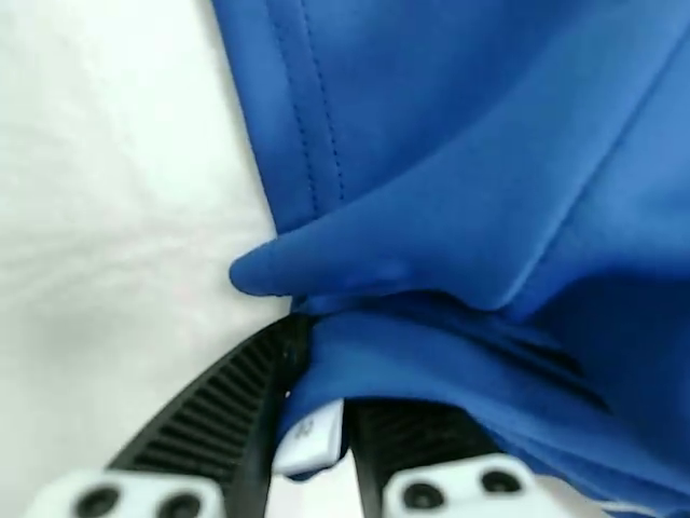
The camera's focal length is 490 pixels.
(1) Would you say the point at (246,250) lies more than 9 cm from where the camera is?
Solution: Yes.
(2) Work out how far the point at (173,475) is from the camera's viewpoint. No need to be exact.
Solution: 8 cm.
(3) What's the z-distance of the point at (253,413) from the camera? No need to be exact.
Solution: 9 cm.
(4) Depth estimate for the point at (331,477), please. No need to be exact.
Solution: 14 cm.
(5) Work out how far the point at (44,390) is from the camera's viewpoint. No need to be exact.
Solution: 13 cm.
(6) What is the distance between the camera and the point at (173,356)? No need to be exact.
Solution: 12 cm.
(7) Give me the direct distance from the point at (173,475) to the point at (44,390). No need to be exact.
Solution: 7 cm.
